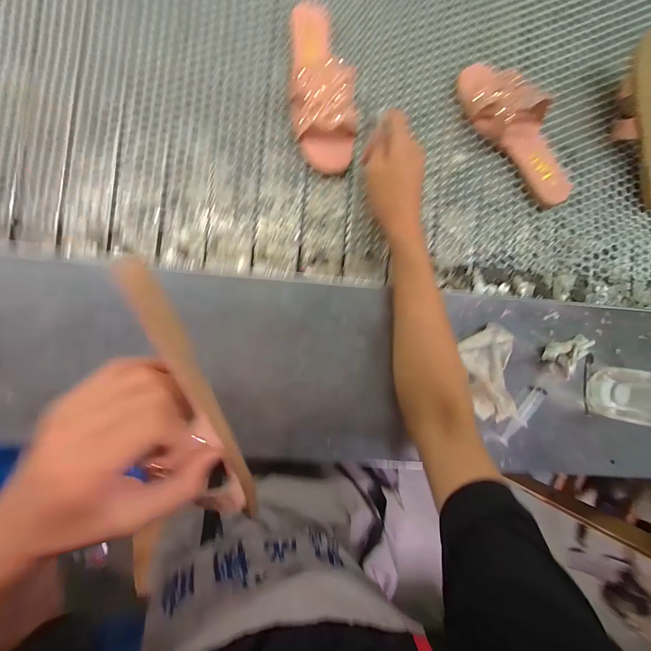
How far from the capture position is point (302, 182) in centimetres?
42.6

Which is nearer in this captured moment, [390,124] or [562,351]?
[390,124]

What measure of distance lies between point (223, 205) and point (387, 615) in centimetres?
48.1

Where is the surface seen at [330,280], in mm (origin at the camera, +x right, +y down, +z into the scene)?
(8, -66, 425)

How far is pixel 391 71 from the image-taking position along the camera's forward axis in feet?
1.444

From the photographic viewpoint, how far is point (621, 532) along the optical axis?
66.7 centimetres

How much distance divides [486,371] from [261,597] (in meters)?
0.367

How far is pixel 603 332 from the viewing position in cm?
41.2

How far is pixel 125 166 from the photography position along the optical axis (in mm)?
409

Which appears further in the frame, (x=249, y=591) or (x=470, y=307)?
(x=470, y=307)

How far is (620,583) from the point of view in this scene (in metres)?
1.080

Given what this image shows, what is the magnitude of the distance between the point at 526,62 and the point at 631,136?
0.195m

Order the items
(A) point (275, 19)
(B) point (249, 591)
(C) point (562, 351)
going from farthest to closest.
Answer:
(A) point (275, 19)
(C) point (562, 351)
(B) point (249, 591)

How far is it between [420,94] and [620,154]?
1.108 ft

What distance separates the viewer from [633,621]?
1.066 m

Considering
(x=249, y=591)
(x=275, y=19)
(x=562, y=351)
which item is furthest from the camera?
(x=275, y=19)

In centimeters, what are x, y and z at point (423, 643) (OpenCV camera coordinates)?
(7.1, 23.1, 21.1)

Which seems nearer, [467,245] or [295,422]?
[295,422]

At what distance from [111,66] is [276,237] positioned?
33.4cm

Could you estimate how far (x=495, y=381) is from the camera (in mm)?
394

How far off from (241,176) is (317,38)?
0.232m

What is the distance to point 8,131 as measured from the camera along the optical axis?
40.7 cm

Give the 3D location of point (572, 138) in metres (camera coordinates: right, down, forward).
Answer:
(0.393, -0.298, 0.464)
